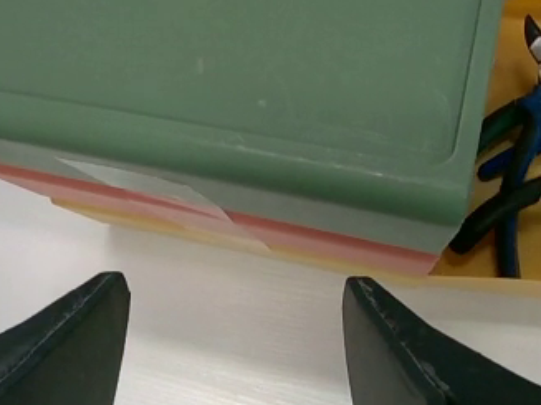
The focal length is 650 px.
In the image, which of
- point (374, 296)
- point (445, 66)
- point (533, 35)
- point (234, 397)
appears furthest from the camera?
point (234, 397)

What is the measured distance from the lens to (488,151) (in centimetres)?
37.2

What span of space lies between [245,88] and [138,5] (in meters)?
0.04

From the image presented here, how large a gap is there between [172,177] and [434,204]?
7.7cm

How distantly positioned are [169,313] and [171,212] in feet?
0.43

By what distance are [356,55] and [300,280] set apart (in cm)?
22.4

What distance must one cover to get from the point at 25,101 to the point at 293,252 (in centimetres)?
16.5

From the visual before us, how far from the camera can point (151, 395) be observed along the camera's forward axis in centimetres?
38.3

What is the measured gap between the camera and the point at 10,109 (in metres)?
0.19

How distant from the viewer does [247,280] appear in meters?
0.39

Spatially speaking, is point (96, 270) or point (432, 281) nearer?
point (432, 281)

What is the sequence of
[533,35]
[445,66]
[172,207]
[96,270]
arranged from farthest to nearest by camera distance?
[96,270] → [533,35] → [172,207] → [445,66]

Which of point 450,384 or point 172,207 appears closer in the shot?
point 450,384

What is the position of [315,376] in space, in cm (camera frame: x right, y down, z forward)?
(2.6, 10.0, 37.0)

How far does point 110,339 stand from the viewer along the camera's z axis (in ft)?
0.44

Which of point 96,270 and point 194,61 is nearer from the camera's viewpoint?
point 194,61

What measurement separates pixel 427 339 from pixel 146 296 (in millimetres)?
315

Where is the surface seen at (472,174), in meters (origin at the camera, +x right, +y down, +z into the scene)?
(0.051, -0.007, 0.166)

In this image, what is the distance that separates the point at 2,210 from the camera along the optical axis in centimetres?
42.9

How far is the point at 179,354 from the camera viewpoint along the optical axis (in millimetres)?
386

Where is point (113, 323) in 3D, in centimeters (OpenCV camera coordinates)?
(-3.4, 2.6, 13.7)

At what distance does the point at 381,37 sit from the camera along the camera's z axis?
0.18m

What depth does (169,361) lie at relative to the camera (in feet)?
1.26
